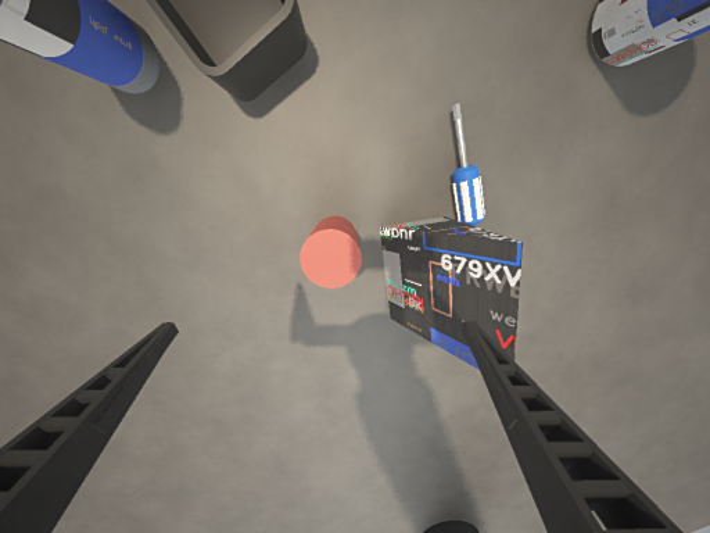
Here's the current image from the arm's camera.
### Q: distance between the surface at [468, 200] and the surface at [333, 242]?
11.4 cm

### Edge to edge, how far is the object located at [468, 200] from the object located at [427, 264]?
0.7 cm

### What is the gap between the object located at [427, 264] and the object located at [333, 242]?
2.0 cm

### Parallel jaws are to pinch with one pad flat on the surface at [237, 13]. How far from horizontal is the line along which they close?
90°

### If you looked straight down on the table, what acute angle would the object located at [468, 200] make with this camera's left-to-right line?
74°

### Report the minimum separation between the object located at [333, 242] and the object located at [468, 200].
8.4 cm

